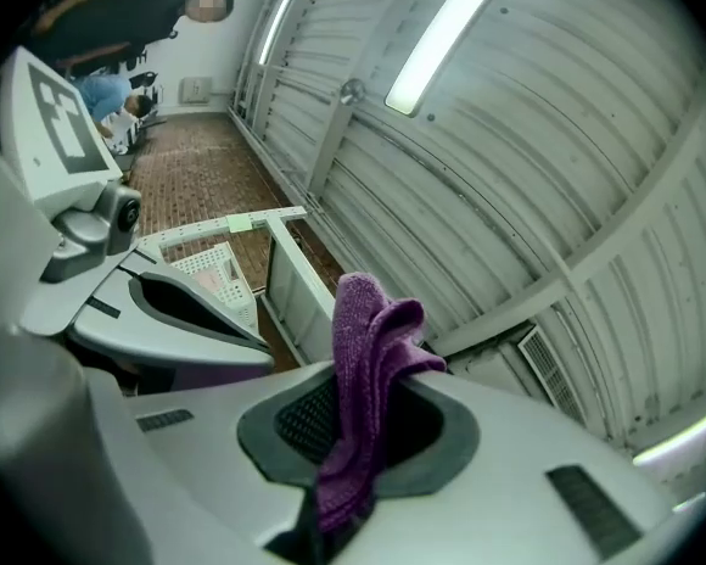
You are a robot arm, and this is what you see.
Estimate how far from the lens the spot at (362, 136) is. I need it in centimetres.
130 centimetres

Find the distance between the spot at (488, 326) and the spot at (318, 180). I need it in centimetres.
194 centimetres

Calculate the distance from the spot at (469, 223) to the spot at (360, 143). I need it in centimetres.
111 centimetres

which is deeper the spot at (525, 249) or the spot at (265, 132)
the spot at (265, 132)

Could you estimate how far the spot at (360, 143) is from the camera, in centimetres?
133 centimetres

